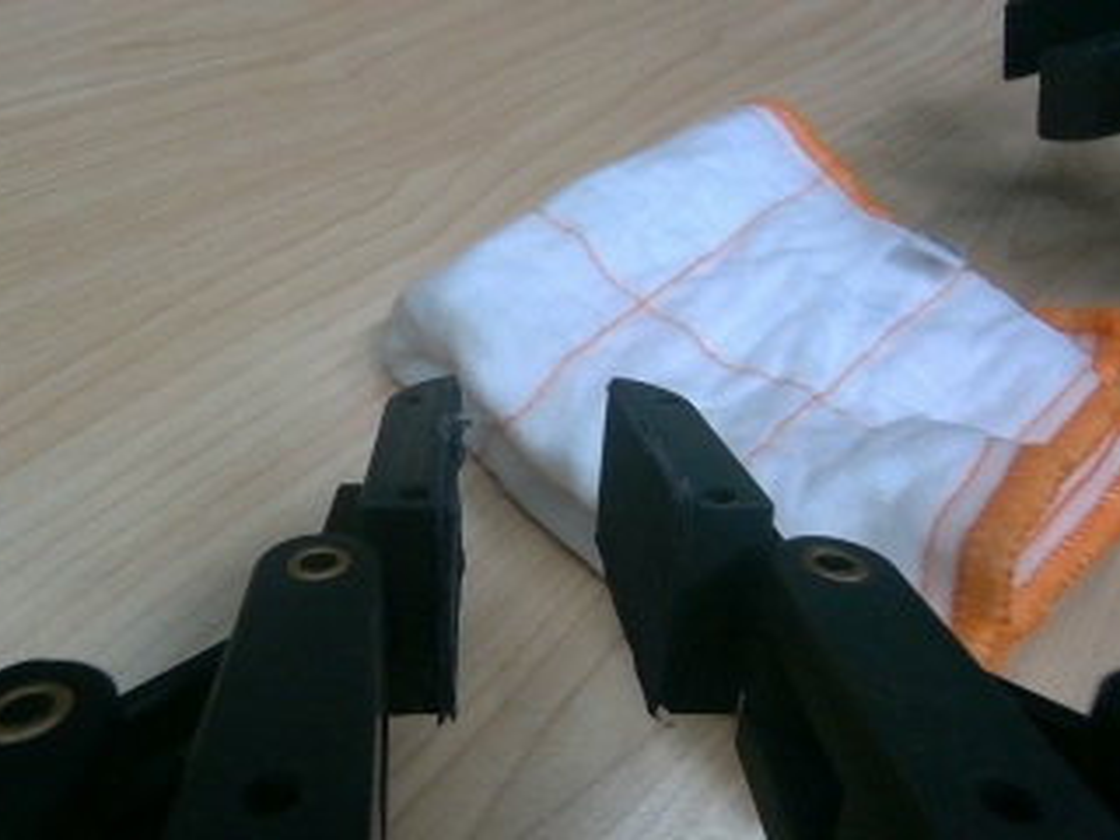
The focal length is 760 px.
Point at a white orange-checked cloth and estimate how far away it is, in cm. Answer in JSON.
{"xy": [712, 274], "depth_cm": 18.0}
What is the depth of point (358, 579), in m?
0.07
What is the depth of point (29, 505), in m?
0.14
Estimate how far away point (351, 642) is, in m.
0.06
